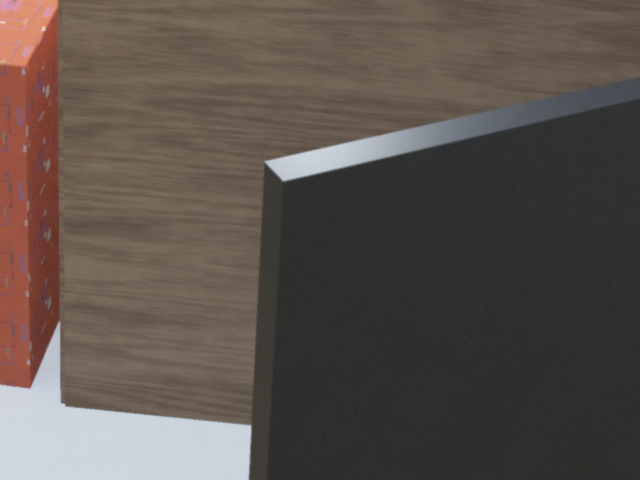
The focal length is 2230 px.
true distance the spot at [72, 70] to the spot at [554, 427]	0.52 meters.
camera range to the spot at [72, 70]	1.61 meters.
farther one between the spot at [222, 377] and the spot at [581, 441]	The spot at [222, 377].
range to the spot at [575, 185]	1.18 meters.
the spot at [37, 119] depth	1.70 meters.
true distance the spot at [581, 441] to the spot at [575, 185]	0.18 meters.
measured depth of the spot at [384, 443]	1.21 meters.
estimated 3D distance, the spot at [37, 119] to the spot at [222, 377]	0.25 meters.
